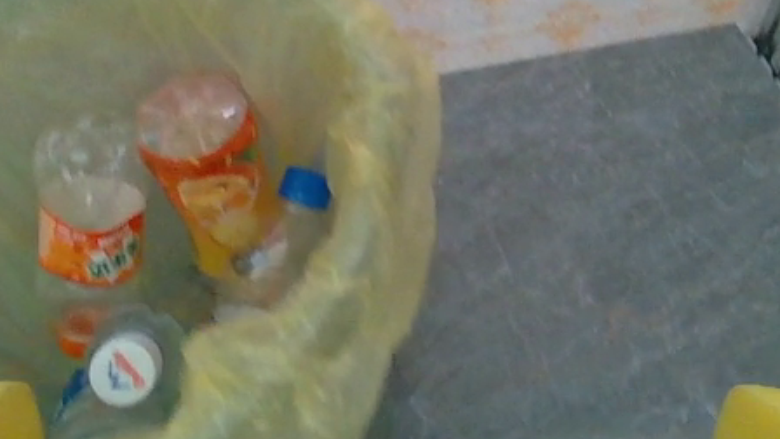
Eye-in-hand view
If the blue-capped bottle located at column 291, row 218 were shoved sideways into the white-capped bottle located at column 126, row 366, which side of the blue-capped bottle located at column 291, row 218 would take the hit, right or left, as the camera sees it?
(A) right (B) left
B

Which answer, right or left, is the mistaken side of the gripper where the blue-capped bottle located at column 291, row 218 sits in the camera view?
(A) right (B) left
A

